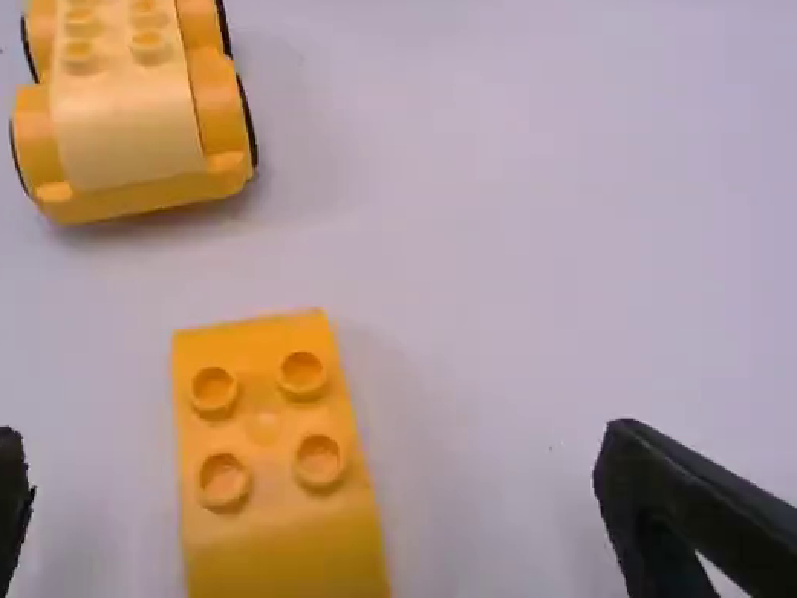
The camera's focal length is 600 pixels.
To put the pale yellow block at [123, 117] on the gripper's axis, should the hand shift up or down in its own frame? Up.
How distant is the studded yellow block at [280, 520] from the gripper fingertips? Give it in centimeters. 1.1 cm.
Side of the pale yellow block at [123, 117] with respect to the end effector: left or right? Left.
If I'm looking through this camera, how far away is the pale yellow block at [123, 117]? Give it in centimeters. 13.9 cm.
